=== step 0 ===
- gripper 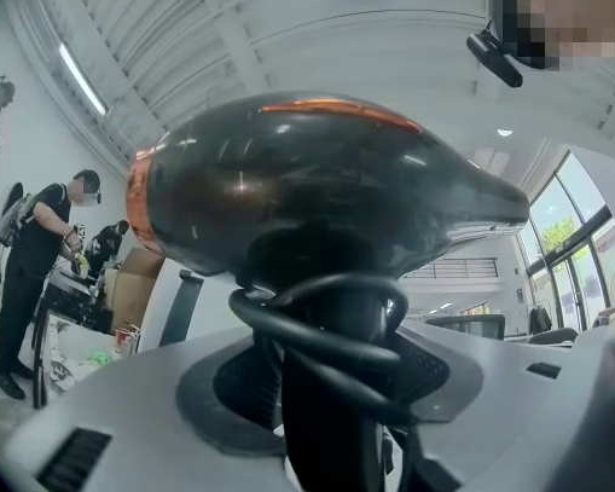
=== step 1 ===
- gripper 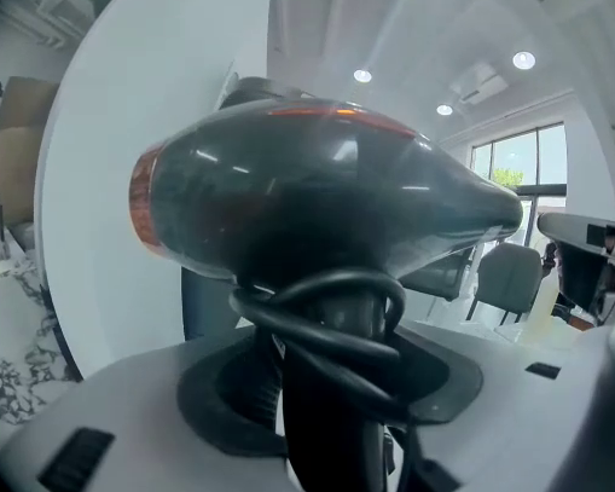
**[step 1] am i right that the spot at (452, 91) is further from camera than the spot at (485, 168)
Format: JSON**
{"estimate": false}

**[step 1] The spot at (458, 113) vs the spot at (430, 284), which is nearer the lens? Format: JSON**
{"estimate": "spot at (430, 284)"}

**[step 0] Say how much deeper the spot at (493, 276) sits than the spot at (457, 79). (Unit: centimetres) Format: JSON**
{"estimate_cm": 381}

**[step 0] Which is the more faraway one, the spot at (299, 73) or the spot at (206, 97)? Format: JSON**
{"estimate": "spot at (206, 97)"}

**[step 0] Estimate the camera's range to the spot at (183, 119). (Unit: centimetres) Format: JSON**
{"estimate_cm": 176}

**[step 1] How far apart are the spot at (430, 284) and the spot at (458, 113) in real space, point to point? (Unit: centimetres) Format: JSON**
{"estimate_cm": 694}

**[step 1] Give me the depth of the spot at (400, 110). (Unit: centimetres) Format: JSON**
{"estimate_cm": 510}

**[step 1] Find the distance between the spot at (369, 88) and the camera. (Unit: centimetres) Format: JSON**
{"estimate_cm": 492}

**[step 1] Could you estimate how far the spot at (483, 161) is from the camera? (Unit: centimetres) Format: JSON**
{"estimate_cm": 420}

